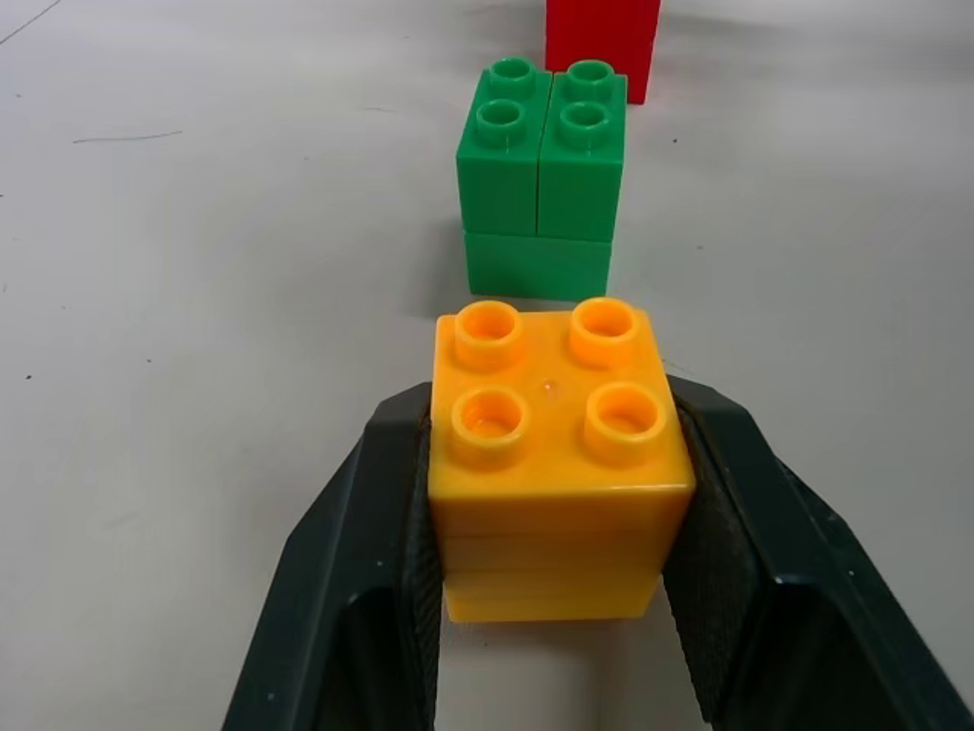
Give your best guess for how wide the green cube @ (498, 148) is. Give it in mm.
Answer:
14 mm, roughly.
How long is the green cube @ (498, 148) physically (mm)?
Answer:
Roughly 37 mm at its longest.
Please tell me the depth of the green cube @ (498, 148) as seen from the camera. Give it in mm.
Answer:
It's about 107 mm away.
